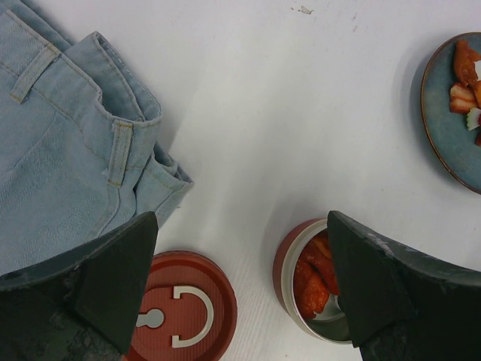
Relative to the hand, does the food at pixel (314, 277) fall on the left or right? right
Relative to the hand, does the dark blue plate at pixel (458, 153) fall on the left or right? right
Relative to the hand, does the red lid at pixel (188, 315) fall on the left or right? left
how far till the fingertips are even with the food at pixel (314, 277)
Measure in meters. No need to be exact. 0.03 m
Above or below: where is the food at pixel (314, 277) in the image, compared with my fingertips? below
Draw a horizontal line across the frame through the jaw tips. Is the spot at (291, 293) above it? no
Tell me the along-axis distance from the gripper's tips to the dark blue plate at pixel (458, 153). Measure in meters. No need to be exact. 0.17 m
